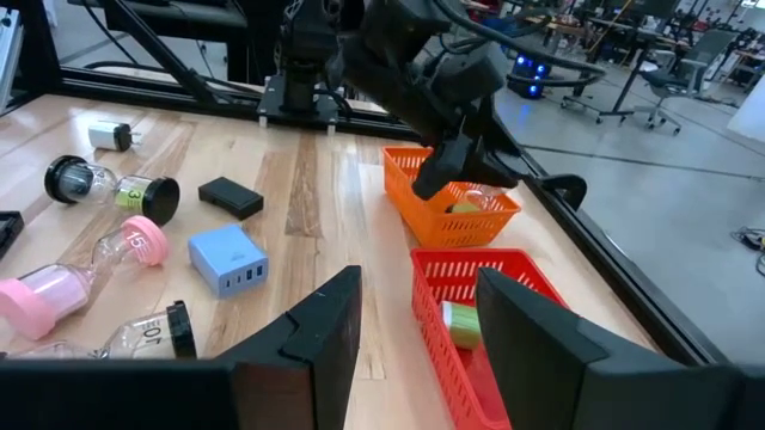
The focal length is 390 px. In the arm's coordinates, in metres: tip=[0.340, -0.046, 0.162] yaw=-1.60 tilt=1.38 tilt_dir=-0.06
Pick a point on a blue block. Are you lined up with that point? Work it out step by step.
Blue block: pixel (230, 262)
Where the gripper would land if lowered vertically: below the image
Error right in the image ≈ -0.110 m
Error up in the image ≈ 0.165 m
Image right, in the arm's axes = (cos(yaw), sin(yaw)) = (cos(-1.60), sin(-1.60)) = (-0.029, -1.000)
Image up, in the arm's axes = (-sin(yaw), cos(yaw)) = (1.000, -0.029)
Move = error right · image right + error up · image up = -0.110 · (-0.029, -1.000) + 0.165 · (1.000, -0.029) = (0.168, 0.105) m
Target = tip + move = (0.340, -0.046) + (0.168, 0.105) = (0.508, 0.059) m
Distance to move = √(0.168² + 0.105²) = 0.198 m
Lined up (within 0.02 m)? 0.198 ≥ 0.02, so no
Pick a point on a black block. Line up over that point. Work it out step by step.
Black block: pixel (230, 197)
Where the gripper would land if lowered vertically: below the image
Error right in the image ≈ -0.147 m
Error up in the image ≈ 0.275 m
Image right, in the arm's axes = (cos(yaw), sin(yaw)) = (cos(-1.60), sin(-1.60)) = (-0.029, -1.000)
Image up, in the arm's axes = (-sin(yaw), cos(yaw)) = (1.000, -0.029)
Move = error right · image right + error up · image up = -0.147 · (-0.029, -1.000) + 0.275 · (1.000, -0.029) = (0.279, 0.139) m
Target = tip + move = (0.340, -0.046) + (0.279, 0.139) = (0.619, 0.093) m
Distance to move = √(0.279² + 0.139²) = 0.312 m
Lined up before the move (within 0.02 m)? 0.312 ≥ 0.02, so no
